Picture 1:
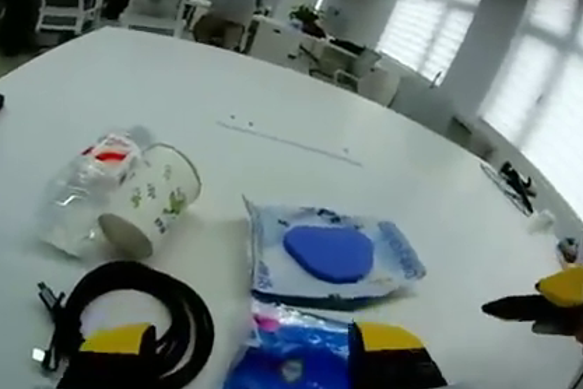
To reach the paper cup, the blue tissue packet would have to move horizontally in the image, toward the left.
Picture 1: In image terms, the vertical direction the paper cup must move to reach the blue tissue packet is down.
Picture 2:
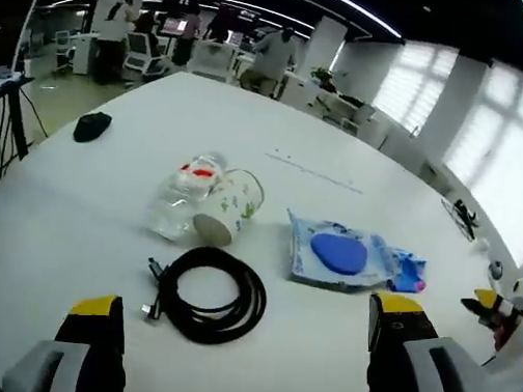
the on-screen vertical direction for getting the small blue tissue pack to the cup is up
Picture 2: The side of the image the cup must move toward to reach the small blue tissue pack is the right.
